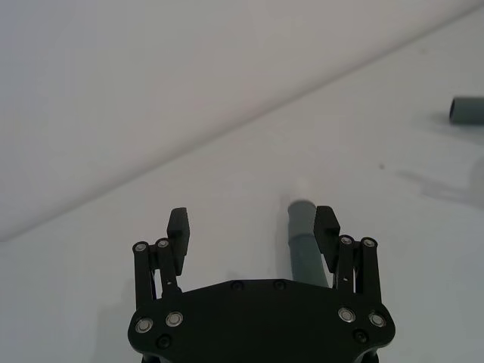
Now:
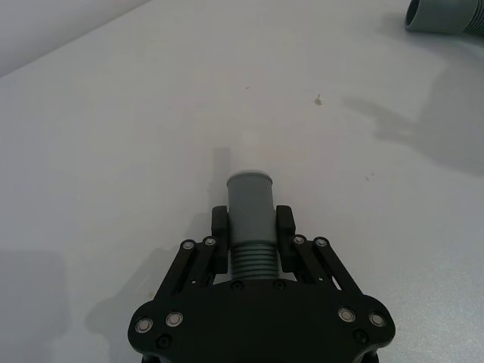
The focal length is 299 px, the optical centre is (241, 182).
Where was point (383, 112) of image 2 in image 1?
[430, 175]
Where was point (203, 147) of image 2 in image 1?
[298, 193]
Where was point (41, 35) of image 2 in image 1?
[205, 134]
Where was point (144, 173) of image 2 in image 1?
[263, 205]
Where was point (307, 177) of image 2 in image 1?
[369, 213]
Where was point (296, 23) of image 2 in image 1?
[363, 122]
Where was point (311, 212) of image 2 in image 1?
[372, 234]
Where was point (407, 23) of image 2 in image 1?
[450, 118]
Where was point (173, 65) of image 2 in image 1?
[280, 148]
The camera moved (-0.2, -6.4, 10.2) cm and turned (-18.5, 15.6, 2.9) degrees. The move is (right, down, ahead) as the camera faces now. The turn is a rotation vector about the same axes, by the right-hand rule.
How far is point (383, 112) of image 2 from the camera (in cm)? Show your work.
Same point in image 1: (430, 175)
Lens distortion: small
Without the rotation = (430, 175) rotated by (18.5, -15.6, -2.9) degrees = (335, 73)
Shift in x = 335 − 383 = -48 px
Pixels from centre = 335 − 241 = 94 px
Depth = (focal length × move right − pixels from centre × move ahead) / shift = (299 × (-0.2) − 94 × 10.2) / (-48) = (-59.8 − 958.8) / (-48) = -1018.6 / (-48) = 21.2 cm
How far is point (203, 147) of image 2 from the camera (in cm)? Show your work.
Same point in image 1: (298, 193)
Lens distortion: small
Without the rotation = (298, 193) rotated by (18.5, -15.6, -2.9) degrees = (214, 93)
Shift in y = 93 − 147 = -54 px
Pixels from centre = 93 − 182 = -89 px
Depth = (focal length × move down − pixels from centre × move ahead) / shift = (299 × (-6.4) − (-89) × 10.2) / (-54) = (-1913.6 − (-907.8)) / (-54) = -1005.8 / (-54) = 18.6 cm
